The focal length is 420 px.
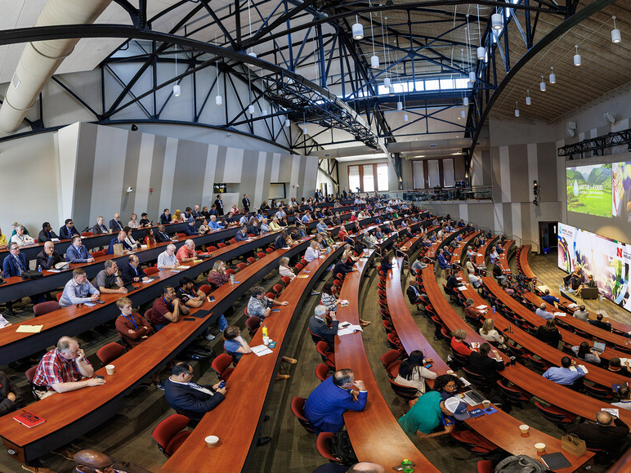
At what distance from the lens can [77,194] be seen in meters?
12.1

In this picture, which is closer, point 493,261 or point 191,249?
point 191,249

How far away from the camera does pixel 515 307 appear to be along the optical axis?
10383 millimetres

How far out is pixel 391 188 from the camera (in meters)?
32.3

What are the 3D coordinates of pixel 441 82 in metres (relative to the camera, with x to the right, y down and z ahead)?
(7.09, -8.67, 23.88)

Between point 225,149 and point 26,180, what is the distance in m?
7.82

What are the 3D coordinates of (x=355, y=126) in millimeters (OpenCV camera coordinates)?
(2270, -6190, 23820)

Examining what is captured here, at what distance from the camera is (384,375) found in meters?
6.76

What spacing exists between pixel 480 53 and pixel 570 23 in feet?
6.48

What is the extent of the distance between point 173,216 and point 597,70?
15.2m

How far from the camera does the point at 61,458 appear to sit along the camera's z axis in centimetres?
392

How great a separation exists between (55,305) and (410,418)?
5.16 metres

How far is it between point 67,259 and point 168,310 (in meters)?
3.44

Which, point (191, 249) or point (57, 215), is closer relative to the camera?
point (191, 249)

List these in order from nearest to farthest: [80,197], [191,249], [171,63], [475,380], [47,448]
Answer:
[47,448] < [475,380] < [191,249] < [80,197] < [171,63]

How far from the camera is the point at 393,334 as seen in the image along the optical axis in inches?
268

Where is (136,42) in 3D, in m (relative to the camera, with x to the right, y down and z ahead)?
(-6.37, -6.88, 14.99)

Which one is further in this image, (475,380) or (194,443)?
(475,380)

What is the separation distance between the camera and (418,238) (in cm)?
1845

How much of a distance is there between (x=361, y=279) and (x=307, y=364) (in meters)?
4.13

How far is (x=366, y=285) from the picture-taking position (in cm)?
1202

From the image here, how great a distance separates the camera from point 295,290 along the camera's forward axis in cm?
830

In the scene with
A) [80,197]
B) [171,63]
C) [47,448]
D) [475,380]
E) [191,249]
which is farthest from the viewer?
[171,63]
